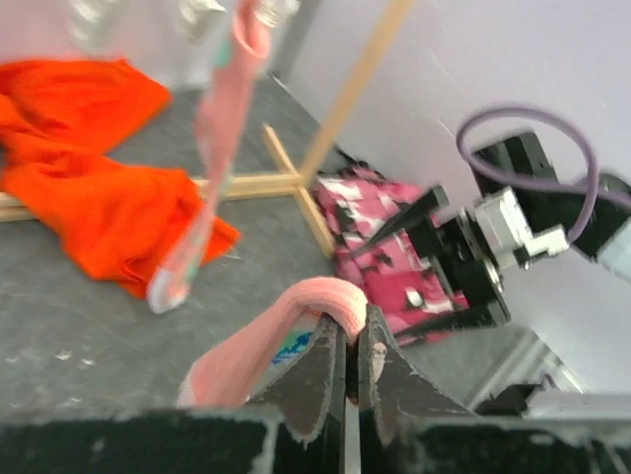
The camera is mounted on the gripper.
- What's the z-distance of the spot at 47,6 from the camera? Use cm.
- 67.1 centimetres
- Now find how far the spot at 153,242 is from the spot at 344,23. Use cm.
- 55.5 centimetres
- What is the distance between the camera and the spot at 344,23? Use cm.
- 93.0 centimetres
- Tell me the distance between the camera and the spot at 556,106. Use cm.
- 71.9 centimetres
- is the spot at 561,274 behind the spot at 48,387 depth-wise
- yes
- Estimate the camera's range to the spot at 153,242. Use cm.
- 64.9 centimetres
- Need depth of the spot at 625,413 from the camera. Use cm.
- 46.5 centimetres
